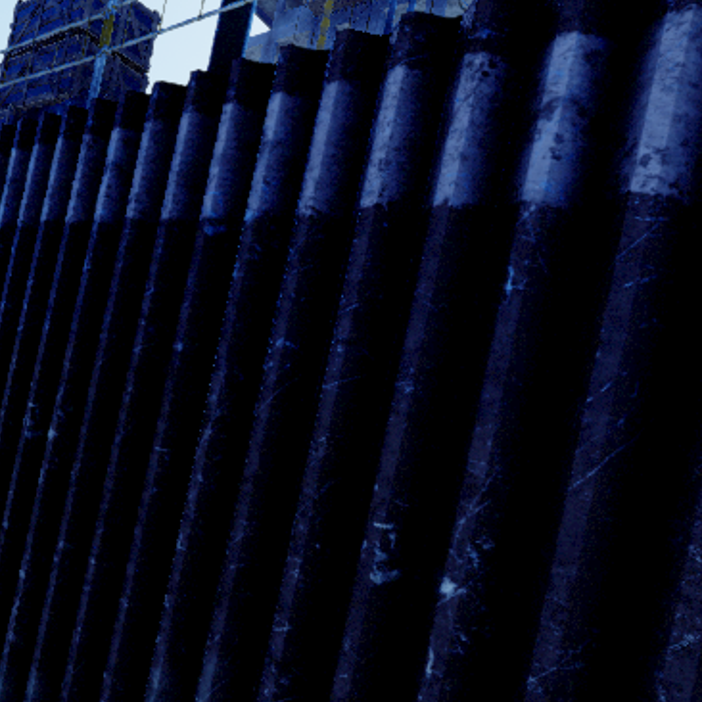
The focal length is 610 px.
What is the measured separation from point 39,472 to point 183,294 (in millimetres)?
2434

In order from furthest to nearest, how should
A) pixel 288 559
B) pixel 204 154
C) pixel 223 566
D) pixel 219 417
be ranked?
pixel 204 154
pixel 219 417
pixel 223 566
pixel 288 559

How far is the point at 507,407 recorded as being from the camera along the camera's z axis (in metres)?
3.19

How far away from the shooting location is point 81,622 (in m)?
4.66

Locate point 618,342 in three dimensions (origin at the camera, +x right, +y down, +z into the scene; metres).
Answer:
(1.20, -0.02, 2.95)

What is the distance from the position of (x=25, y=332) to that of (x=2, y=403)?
774mm

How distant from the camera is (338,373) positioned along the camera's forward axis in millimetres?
3753

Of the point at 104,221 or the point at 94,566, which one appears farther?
the point at 104,221

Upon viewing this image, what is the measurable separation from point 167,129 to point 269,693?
4526mm

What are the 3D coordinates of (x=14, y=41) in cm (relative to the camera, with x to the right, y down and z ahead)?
(-534, -486, 955)

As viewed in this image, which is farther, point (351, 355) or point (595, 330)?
point (351, 355)

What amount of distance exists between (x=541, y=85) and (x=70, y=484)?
4.58 meters

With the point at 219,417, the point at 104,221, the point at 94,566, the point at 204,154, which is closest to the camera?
the point at 219,417

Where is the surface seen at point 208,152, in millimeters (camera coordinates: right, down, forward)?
(-1194, -1607, 5059)

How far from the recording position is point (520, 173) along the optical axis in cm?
344

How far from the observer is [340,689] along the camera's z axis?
333cm

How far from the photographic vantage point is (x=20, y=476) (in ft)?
18.3

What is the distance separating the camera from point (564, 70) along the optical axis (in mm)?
3360

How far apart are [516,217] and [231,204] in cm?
229

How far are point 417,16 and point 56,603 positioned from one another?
206 inches

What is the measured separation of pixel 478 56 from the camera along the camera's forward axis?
3.66 metres

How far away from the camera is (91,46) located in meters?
8.46

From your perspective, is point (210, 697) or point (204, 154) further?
point (204, 154)
